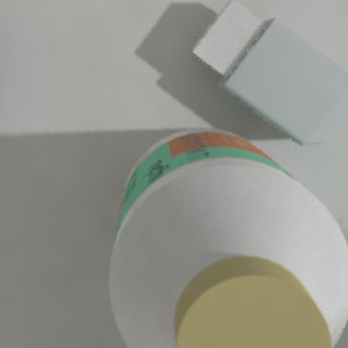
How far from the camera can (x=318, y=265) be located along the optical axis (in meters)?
0.161

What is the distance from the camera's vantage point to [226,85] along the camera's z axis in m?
0.235

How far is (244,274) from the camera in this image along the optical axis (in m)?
0.137

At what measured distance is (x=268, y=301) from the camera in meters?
0.137

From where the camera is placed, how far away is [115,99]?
0.833 ft
